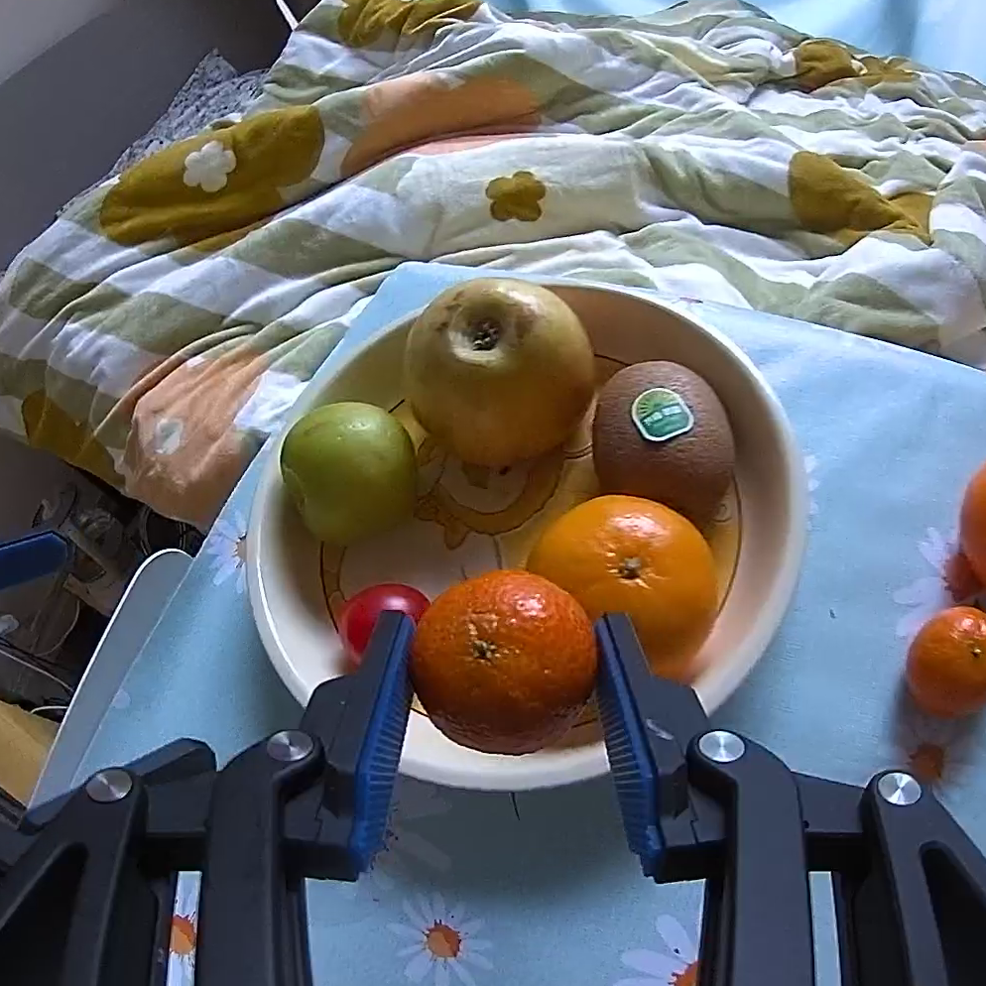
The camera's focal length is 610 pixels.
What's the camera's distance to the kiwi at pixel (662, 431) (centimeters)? roughly 19.1 cm
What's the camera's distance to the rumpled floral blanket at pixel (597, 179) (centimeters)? roughly 59.1 cm
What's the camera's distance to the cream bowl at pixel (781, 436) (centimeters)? roughly 18.9 cm
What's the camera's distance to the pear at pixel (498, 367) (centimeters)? roughly 20.0 cm
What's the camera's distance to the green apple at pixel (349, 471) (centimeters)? roughly 20.5 cm
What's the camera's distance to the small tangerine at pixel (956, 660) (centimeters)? roughly 14.2 cm
